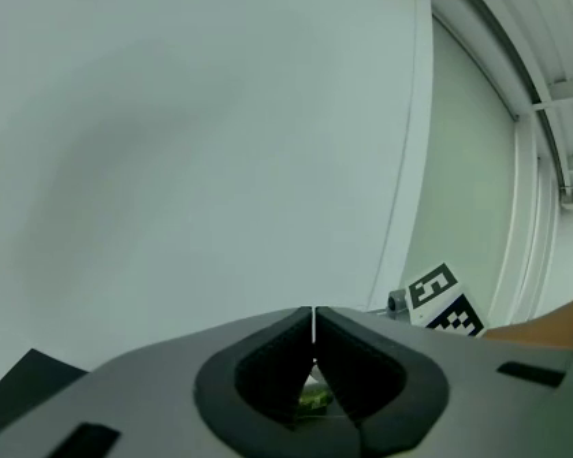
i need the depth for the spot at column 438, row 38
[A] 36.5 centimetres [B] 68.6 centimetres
[B] 68.6 centimetres
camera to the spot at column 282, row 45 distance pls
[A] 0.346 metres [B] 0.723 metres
[A] 0.346 metres
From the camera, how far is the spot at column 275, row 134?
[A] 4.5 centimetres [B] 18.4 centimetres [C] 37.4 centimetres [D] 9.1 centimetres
[C] 37.4 centimetres
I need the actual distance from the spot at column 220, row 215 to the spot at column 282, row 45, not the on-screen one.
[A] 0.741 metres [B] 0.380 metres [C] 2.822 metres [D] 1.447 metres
[B] 0.380 metres
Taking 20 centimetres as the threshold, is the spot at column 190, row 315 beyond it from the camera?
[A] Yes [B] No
[A] Yes
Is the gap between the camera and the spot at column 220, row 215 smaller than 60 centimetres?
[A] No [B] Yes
[B] Yes
